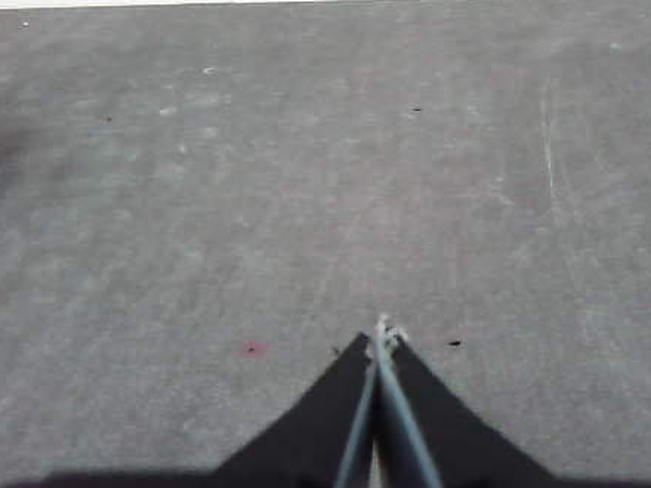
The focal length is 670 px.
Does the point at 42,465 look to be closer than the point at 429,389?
No

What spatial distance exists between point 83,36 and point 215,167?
30.9cm

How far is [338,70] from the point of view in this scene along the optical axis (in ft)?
1.813

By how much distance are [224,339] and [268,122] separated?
0.719ft

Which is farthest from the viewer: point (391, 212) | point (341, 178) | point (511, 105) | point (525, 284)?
point (511, 105)

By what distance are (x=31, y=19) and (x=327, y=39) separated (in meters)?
0.309

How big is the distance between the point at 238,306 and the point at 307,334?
0.039 m

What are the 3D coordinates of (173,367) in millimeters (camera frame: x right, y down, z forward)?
(-64, 52, 292)

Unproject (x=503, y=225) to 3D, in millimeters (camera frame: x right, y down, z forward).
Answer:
(98, -10, 359)

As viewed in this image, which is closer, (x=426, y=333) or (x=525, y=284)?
(x=426, y=333)

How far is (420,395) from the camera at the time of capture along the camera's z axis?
101mm

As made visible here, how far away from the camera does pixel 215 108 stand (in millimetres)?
504

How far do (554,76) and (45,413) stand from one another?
16.93 inches

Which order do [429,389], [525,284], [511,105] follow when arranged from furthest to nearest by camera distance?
[511,105] → [525,284] → [429,389]

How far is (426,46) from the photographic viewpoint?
58.8cm

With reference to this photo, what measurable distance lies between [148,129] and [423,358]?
0.287 m

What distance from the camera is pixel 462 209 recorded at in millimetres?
376

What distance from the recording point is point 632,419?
251 millimetres

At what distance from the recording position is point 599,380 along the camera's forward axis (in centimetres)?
26.7

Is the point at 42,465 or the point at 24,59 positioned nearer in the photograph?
the point at 42,465

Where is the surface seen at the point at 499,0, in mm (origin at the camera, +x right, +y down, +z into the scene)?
(184, -258, 686)

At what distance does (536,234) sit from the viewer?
1.150 feet

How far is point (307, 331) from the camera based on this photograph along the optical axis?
304mm
